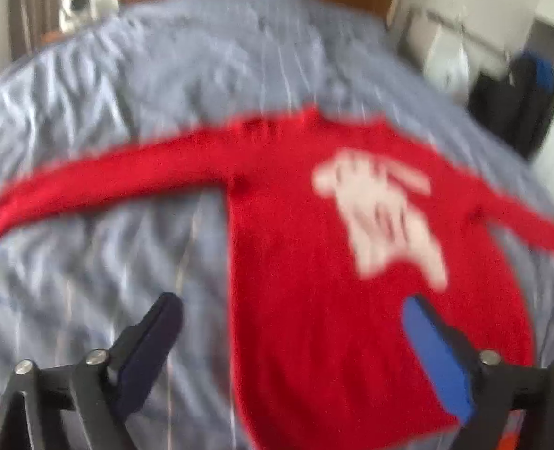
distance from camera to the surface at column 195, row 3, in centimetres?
Looks like 105.0 cm.

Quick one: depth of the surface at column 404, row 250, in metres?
0.289 m from the camera.

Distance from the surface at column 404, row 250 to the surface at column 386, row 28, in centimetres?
They're about 177.5 cm apart.

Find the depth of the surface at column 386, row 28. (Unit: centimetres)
141.8 cm, roughly.

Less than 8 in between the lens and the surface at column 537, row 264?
No.

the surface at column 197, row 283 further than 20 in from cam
No.

